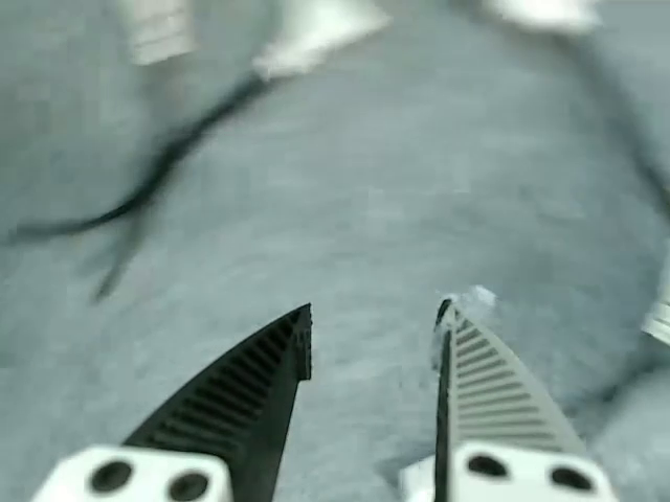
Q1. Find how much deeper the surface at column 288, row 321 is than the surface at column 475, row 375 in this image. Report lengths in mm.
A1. 24 millimetres

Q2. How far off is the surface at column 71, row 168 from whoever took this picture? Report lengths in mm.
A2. 200 millimetres

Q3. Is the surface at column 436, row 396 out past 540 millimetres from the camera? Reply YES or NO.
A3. NO

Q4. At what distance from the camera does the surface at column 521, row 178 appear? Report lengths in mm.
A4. 192 millimetres

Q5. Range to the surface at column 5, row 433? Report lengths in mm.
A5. 243 millimetres

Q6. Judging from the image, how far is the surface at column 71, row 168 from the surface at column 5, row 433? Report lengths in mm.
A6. 148 millimetres

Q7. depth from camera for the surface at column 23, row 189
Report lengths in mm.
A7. 204 millimetres

